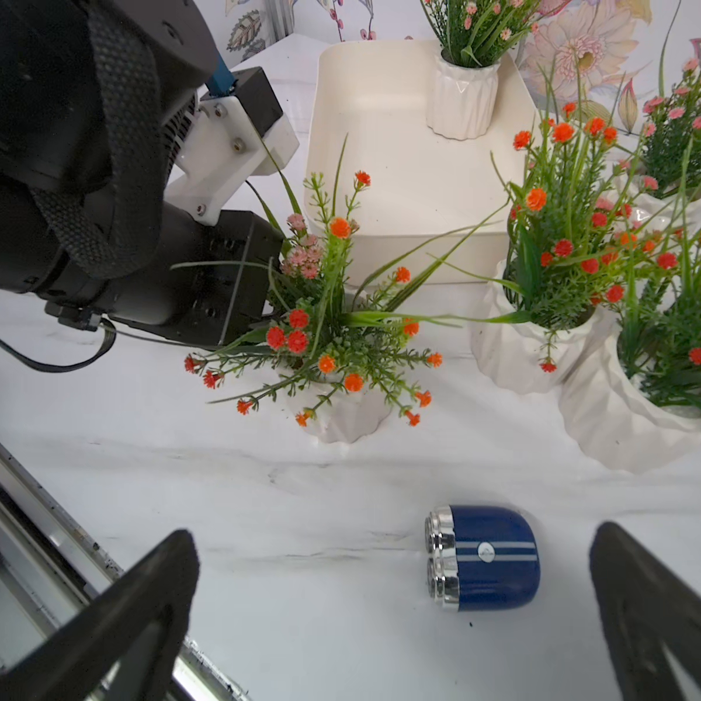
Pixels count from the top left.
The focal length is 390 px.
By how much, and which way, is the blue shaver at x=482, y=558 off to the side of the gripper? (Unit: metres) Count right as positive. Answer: +0.058
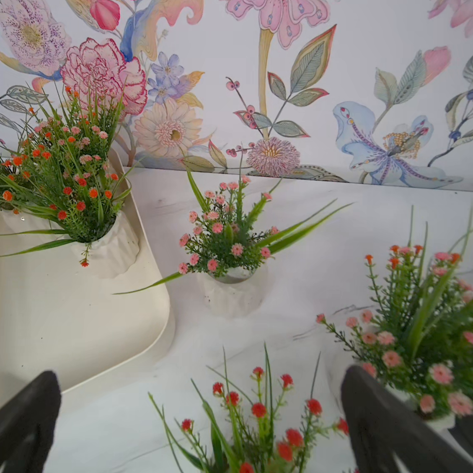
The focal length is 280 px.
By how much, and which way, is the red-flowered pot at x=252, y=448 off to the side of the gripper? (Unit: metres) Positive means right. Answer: +0.035
